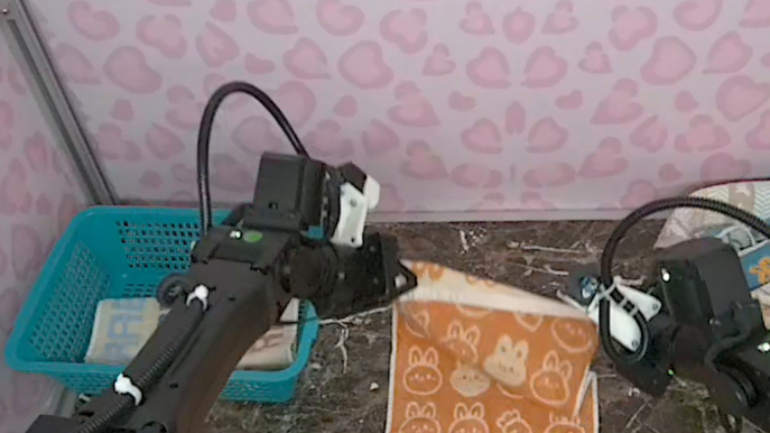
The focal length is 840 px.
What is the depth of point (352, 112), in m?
1.132
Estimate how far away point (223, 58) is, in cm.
106.6
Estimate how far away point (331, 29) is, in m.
1.039
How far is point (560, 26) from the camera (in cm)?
103.8
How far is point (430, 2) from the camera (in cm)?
101.2
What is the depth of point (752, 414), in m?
0.652
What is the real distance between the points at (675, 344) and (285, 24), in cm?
62.7
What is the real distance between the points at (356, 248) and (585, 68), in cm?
44.5
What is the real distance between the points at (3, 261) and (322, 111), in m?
0.434
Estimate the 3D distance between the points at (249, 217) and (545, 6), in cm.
49.2
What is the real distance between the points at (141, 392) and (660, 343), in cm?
44.1
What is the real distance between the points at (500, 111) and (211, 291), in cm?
61.9
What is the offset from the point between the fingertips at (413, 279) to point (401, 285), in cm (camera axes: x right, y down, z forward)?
-1.0, 0.6, -2.0
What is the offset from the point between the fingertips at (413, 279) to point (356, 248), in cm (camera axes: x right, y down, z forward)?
-4.8, -3.0, -8.8
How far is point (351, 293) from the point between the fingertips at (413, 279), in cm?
11.4
